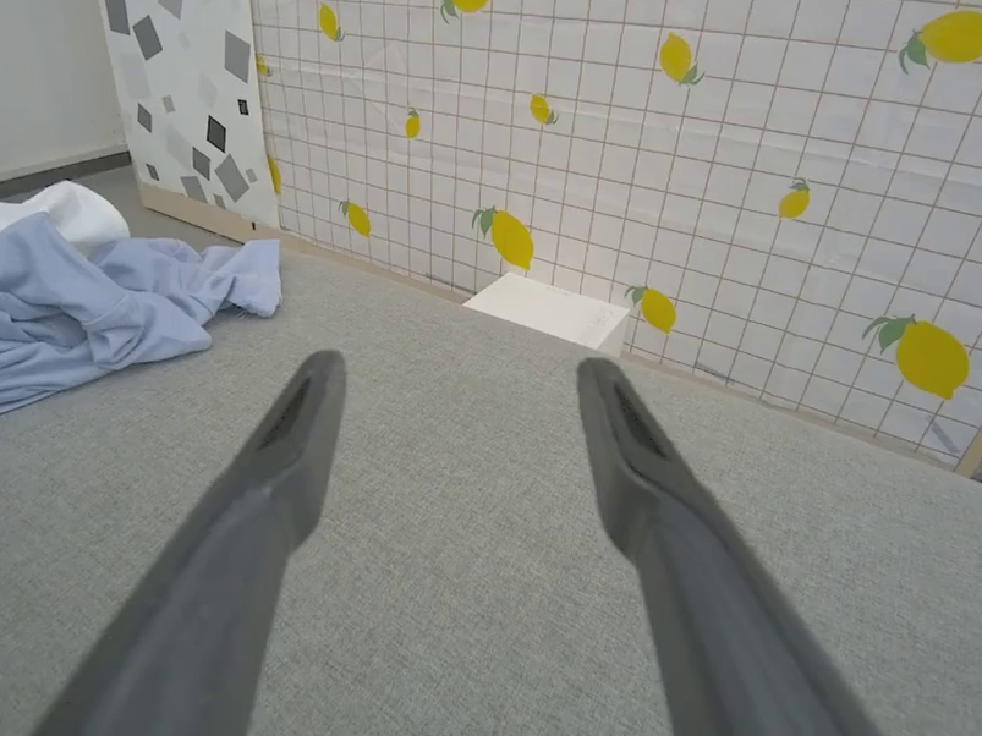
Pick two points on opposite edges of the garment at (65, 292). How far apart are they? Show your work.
Physical span ≈ 10.5 cm
Edge pixels: (41, 213), (93, 379)
Span in the image = √((93 - 41)² + (379 - 213)²) = 174 px
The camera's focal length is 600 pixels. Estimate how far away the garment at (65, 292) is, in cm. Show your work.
Depth = focal length · physical span / span in the image = 600 · 10.5 / 174 = 36.2 cm
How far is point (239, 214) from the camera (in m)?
1.439
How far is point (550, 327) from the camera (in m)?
0.891
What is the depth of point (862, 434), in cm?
81.9
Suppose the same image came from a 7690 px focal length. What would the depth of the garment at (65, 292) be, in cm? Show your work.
Depth = focal length · physical span / span in the image = 7690 · 10.5 / 174 = 464.1 cm
